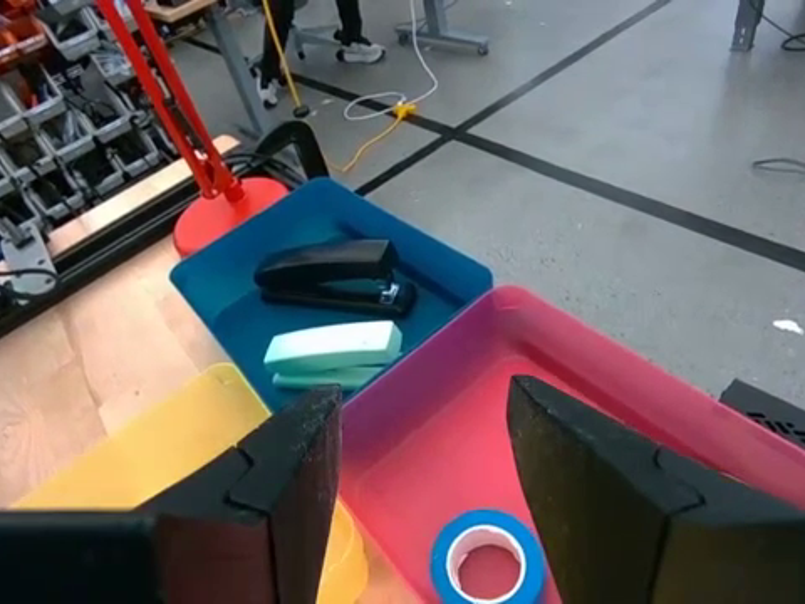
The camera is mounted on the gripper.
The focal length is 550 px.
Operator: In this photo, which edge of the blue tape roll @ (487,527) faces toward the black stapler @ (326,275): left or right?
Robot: left
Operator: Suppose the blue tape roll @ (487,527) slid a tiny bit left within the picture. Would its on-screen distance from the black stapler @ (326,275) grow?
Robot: no
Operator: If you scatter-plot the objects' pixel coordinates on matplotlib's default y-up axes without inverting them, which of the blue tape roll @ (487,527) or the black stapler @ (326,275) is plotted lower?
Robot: the black stapler
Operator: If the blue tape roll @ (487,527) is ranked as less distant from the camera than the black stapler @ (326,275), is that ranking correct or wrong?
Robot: correct
